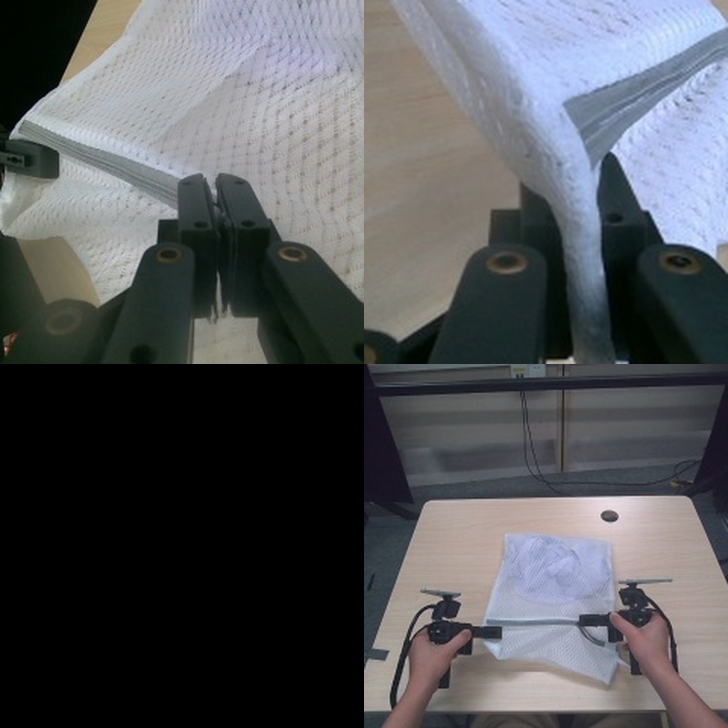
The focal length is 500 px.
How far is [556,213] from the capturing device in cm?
8.8

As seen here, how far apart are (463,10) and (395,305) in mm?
87

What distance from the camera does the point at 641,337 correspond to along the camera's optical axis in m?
0.074

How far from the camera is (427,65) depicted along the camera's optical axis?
0.165m

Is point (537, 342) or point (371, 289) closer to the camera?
point (537, 342)

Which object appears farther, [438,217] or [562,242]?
[438,217]

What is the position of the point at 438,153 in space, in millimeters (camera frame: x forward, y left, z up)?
(163, 35, 10)

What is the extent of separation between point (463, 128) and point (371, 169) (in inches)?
1.59

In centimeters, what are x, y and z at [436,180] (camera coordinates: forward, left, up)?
(16.0, 3.5, 0.0)

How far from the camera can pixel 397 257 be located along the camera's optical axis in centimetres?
14.5

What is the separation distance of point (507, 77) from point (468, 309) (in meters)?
0.045

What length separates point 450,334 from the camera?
5.8 cm

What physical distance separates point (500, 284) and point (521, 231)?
0.068ft

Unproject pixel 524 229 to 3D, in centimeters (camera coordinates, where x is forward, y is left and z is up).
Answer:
(8.7, 0.4, -0.8)

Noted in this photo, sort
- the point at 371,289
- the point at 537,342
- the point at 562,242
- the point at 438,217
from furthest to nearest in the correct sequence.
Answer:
1. the point at 438,217
2. the point at 371,289
3. the point at 562,242
4. the point at 537,342

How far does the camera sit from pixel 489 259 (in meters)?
0.074

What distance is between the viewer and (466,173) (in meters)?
0.170

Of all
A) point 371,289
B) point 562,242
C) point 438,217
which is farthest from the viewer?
point 438,217

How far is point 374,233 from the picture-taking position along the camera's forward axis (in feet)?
0.460

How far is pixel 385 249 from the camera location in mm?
143

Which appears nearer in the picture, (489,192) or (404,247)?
(404,247)

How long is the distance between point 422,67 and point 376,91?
0.021 metres

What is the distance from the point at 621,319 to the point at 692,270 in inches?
0.65
